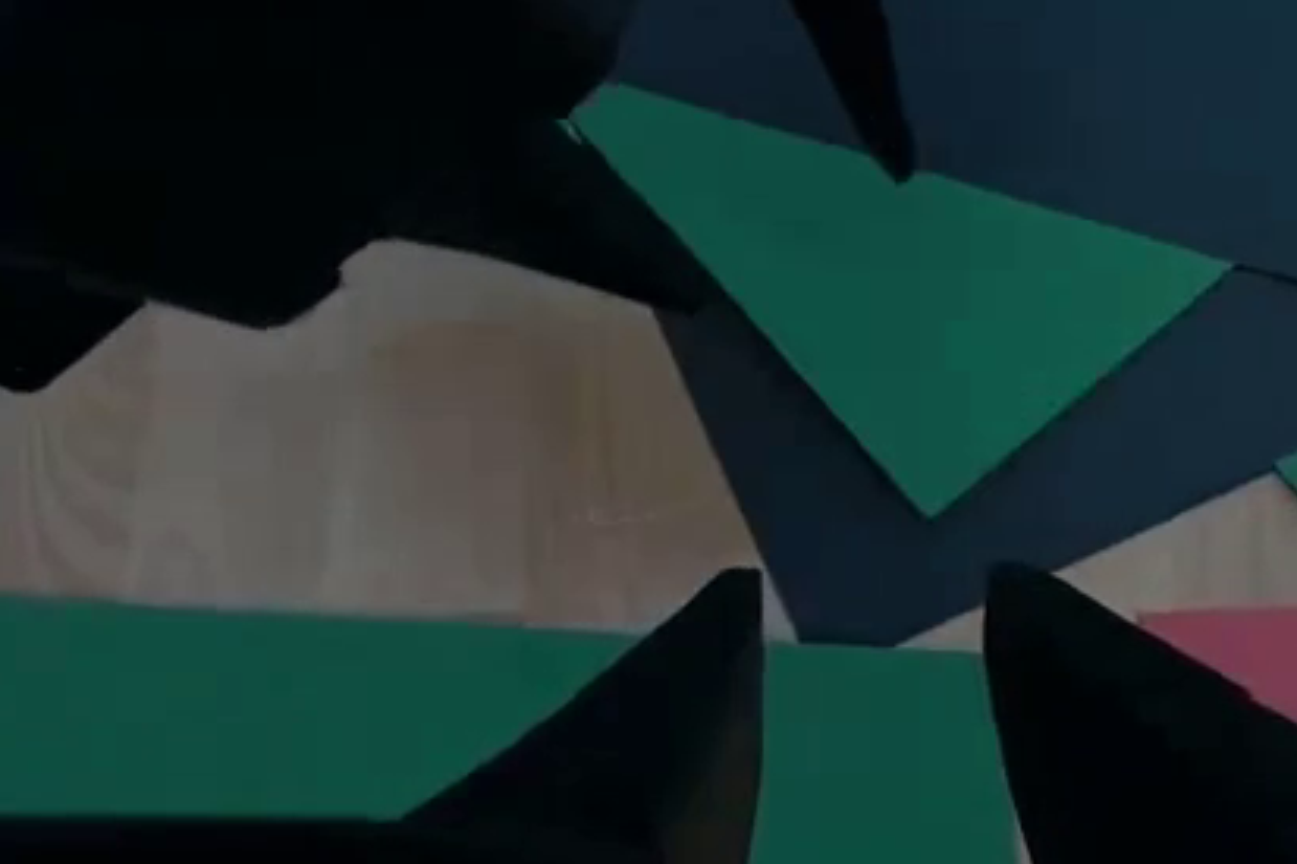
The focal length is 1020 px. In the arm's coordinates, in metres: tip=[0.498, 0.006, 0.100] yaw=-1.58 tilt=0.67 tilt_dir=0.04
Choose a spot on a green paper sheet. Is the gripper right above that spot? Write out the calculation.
Green paper sheet: at (946, 303)
Where the gripper would land: (845, 680)
Offset right in the picture ≈ 0.023 m
Offset up in the picture ≈ 0.078 m
Picture right, in the arm's axes = (cos(yaw), sin(yaw)) = (cos(-1.58), sin(-1.58)) = (-0.009, -1.000)
Picture up, in the arm's axes = (-sin(yaw), cos(yaw)) = (1.000, -0.009)
Move = offset right · picture right + offset up · picture up = 0.023 · (-0.009, -1.000) + 0.078 · (1.000, -0.009) = (0.078, -0.024) m
New position = tip + move = (0.498, 0.006) + (0.078, -0.024) = (0.576, -0.018) m
Length of the move = √(0.078² + (-0.024)²) = 0.082 m
Lined up (within 0.02 m)? 0.082 ≥ 0.02, so no
